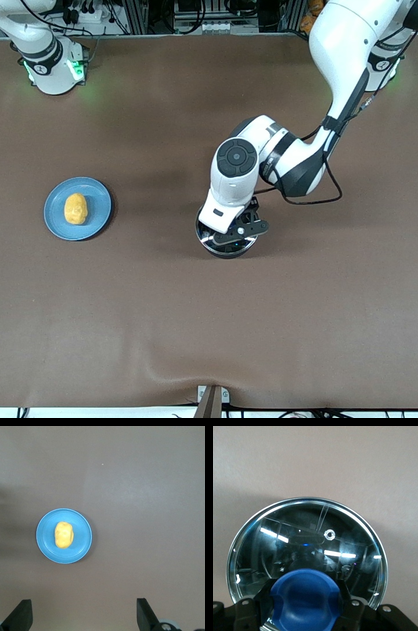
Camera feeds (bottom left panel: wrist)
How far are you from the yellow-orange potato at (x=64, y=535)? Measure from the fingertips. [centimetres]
Approximately 44.4 cm.

